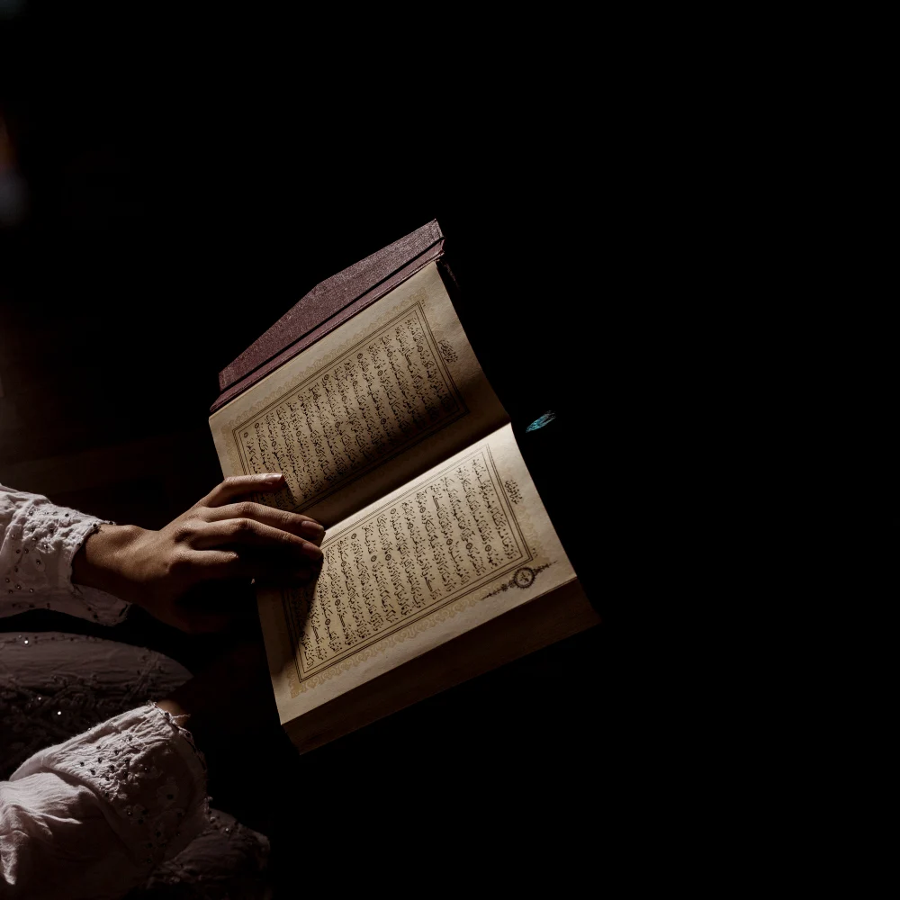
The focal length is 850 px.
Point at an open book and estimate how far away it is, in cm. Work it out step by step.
Position in the image: (393, 499)
Edges: (361, 265), (422, 697)
Span in the image = √((422 − 361)² + (697 − 265)²) = 436 px
Physical span ≈ 27.0 cm
Distance = focal length × physical span / span in the image = 850 × 27.0 / 436 = 52.6 cm
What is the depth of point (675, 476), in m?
0.638
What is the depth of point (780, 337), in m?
0.648
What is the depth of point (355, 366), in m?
0.558
